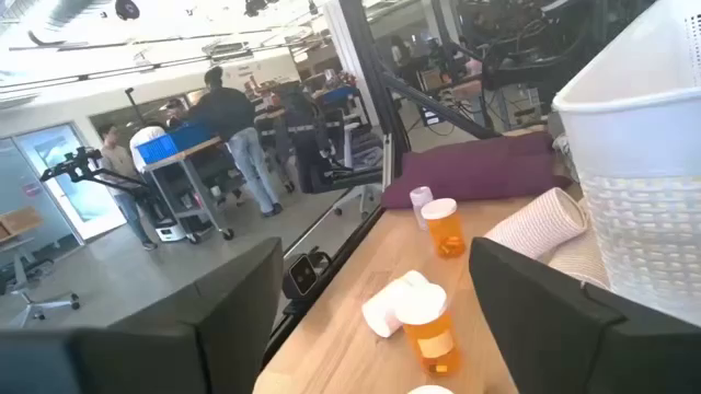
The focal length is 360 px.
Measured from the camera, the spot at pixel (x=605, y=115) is 0.11 m away.
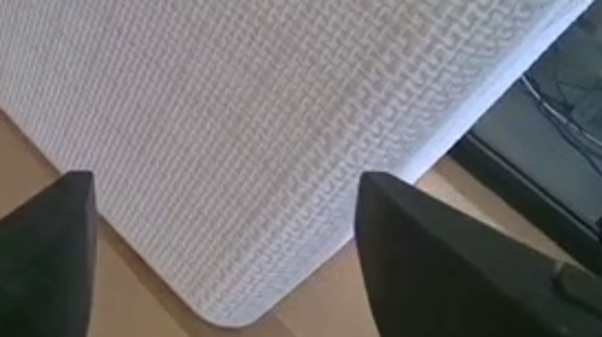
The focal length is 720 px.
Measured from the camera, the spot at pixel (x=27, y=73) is 0.32 m away.
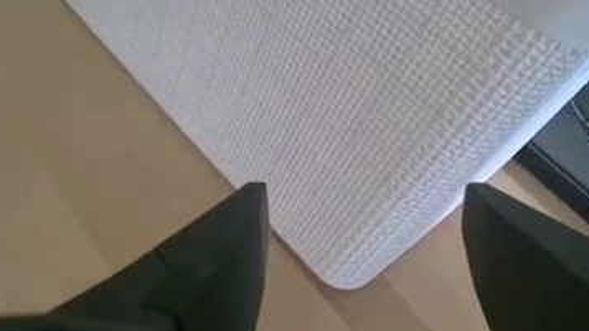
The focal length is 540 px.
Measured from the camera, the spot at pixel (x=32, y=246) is 0.27 m away.
